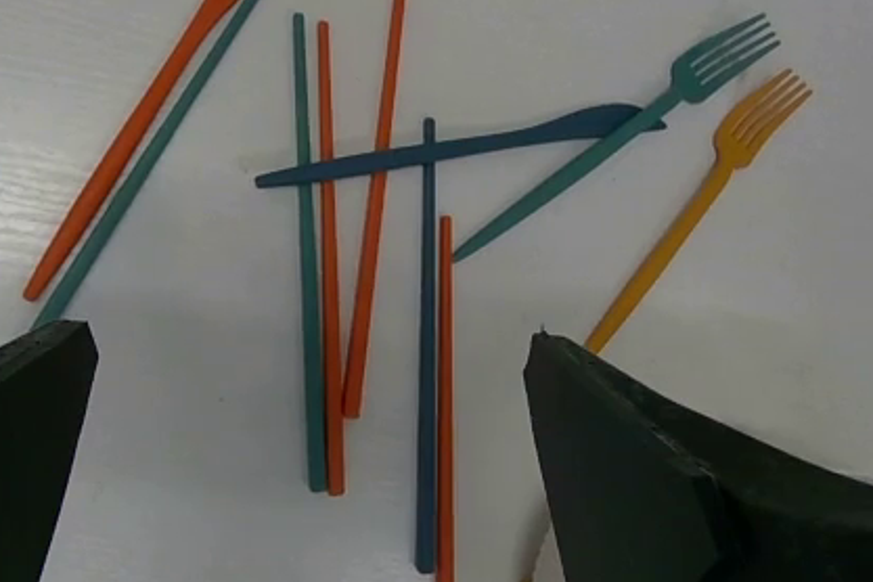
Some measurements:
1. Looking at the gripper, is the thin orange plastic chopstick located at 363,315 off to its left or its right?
right
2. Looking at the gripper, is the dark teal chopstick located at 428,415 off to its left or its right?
right
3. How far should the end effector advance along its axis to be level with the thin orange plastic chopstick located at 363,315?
0.108 metres
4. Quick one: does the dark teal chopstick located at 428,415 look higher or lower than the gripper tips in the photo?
lower
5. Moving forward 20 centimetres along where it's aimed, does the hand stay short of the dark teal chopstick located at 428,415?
nope
